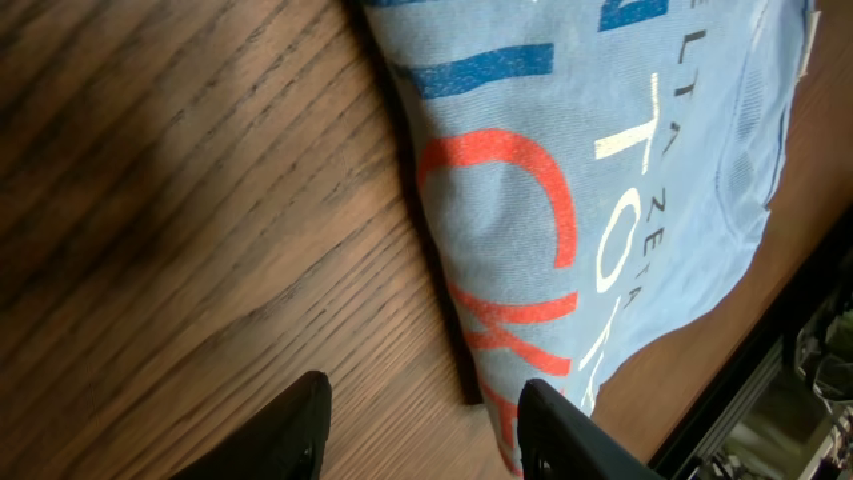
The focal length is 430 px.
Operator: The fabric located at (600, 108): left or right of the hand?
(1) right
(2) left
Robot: 1
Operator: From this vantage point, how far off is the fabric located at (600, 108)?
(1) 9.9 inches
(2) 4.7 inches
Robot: 2
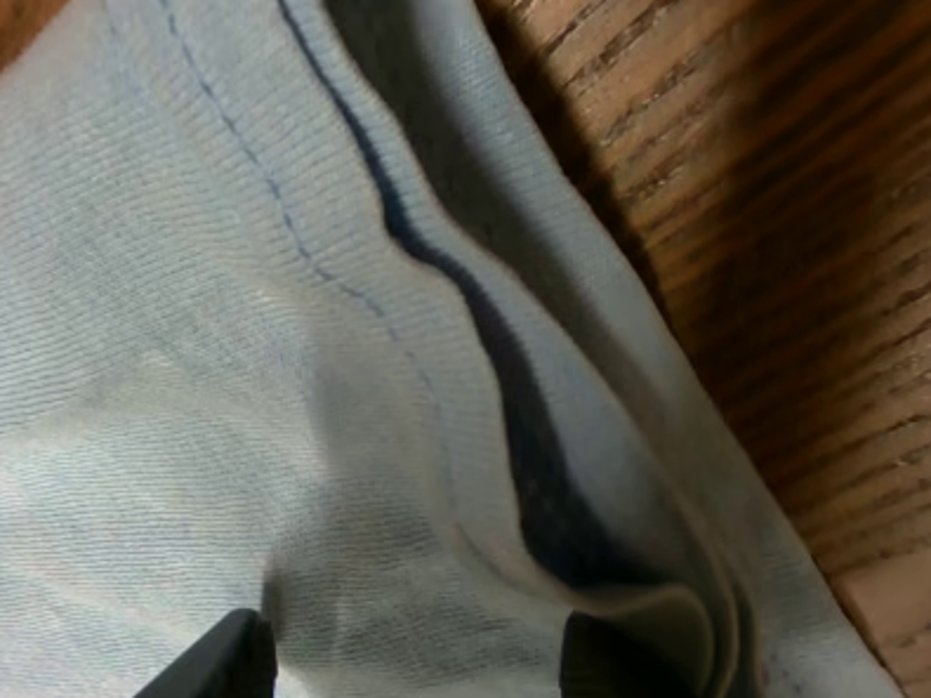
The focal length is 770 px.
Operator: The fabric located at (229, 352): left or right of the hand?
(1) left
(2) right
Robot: 1
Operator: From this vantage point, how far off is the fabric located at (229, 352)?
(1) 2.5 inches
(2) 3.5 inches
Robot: 2
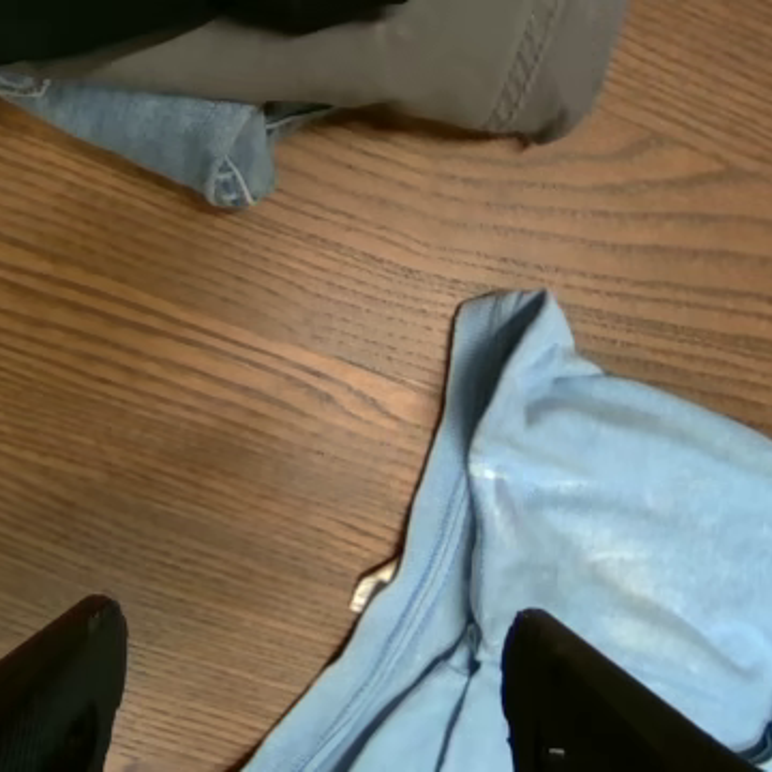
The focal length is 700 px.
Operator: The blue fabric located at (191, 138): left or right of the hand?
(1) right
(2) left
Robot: 2
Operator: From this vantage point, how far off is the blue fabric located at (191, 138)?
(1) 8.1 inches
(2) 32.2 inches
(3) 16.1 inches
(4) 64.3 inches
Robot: 1
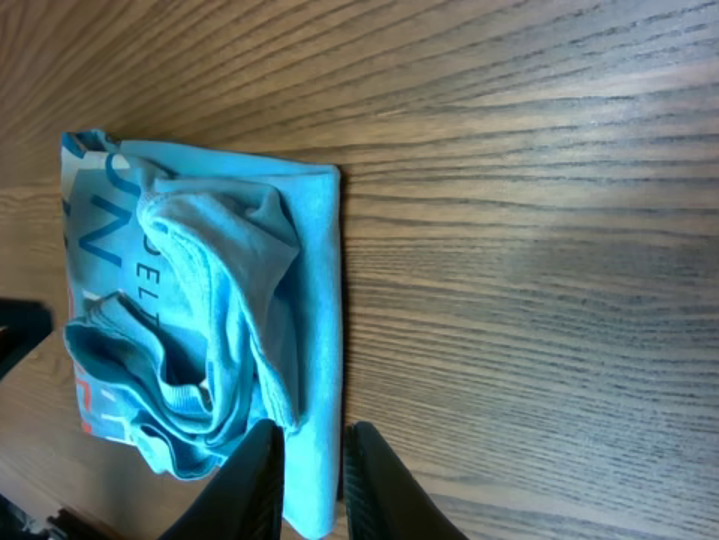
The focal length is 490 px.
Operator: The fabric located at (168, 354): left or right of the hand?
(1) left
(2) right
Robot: 1
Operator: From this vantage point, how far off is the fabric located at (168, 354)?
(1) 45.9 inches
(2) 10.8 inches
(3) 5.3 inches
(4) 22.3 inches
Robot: 2
